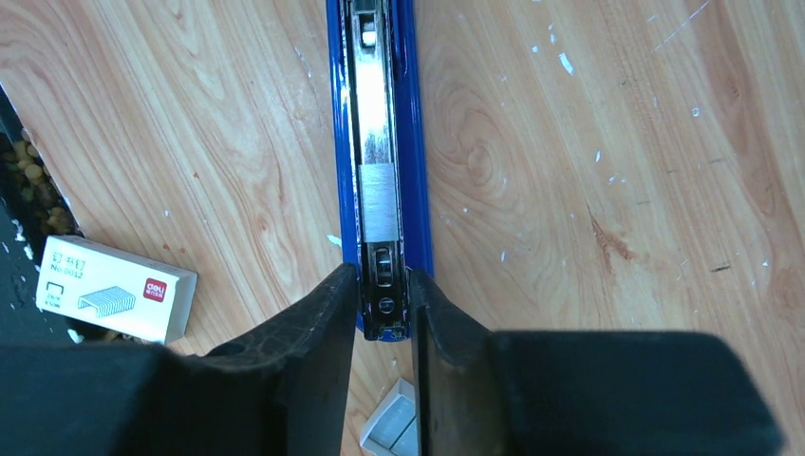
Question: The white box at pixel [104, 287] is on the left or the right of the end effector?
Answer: left

